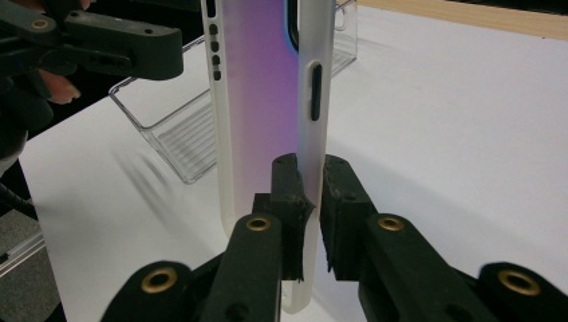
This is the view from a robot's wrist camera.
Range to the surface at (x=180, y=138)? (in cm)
31.9

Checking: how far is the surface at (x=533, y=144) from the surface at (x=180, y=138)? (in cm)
32.4

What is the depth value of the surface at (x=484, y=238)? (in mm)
190

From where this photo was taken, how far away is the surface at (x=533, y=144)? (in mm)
228

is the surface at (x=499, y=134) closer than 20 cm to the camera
no

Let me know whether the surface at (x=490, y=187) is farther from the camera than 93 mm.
yes

